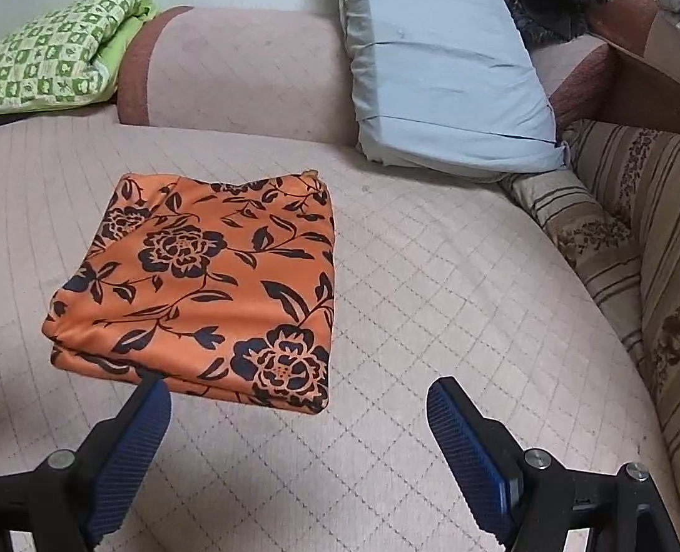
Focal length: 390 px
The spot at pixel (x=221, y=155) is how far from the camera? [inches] 23.3in
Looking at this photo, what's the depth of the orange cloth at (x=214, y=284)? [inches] 12.7in
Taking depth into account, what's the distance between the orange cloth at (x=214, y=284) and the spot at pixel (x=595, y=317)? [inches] 19.6in
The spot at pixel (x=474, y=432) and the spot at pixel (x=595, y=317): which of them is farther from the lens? the spot at pixel (x=595, y=317)
